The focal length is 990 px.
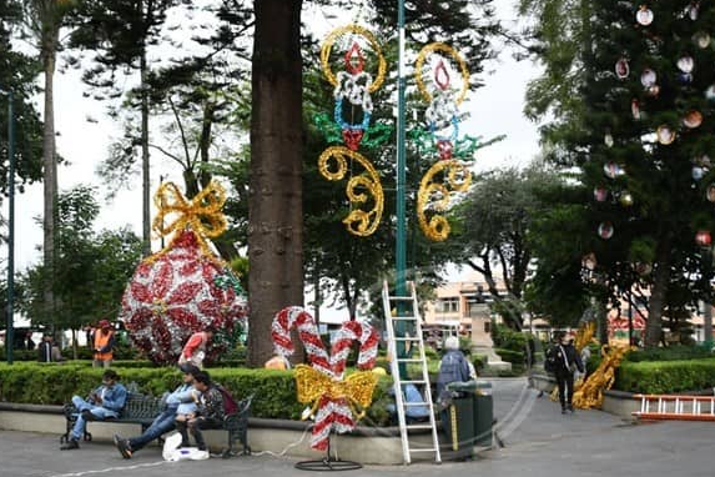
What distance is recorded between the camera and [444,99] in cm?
1567

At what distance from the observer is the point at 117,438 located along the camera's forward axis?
554 inches

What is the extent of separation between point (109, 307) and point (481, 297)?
19.7 meters

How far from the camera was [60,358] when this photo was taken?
93.9 feet

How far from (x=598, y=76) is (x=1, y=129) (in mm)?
28723

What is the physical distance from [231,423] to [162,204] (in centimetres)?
663

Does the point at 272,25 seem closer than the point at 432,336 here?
No

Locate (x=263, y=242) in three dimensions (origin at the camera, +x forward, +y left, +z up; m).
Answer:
(17.75, 1.67, -0.08)

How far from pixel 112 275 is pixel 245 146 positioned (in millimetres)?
10597

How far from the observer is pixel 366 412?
535 inches

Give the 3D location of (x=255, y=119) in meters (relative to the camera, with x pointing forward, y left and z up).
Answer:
(18.10, 1.87, 2.18)

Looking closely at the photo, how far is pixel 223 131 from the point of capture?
47.6m

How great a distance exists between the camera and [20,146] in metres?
44.1

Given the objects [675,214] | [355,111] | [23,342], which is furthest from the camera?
[23,342]

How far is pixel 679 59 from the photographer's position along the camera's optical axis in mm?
23272

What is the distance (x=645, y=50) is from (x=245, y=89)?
19964mm

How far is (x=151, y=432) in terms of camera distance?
1423 cm

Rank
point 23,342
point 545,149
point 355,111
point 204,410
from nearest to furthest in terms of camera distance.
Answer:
point 204,410 < point 355,111 < point 545,149 < point 23,342

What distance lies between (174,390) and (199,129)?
3396 centimetres

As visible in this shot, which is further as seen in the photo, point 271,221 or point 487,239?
point 487,239

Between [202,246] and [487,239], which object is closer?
[202,246]

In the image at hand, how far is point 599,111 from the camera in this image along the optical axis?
25.0 meters

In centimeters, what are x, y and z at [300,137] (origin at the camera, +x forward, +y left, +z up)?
(1831, 106, 185)
